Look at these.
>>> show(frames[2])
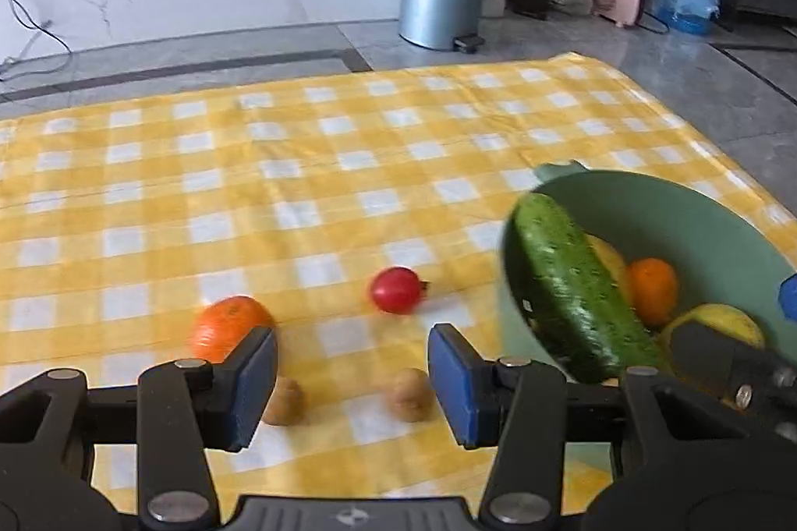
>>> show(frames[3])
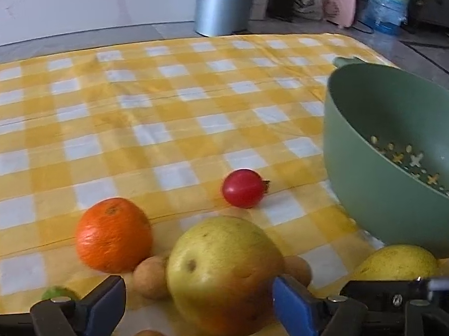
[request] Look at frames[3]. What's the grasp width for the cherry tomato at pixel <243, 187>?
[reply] 3.0 cm or so.
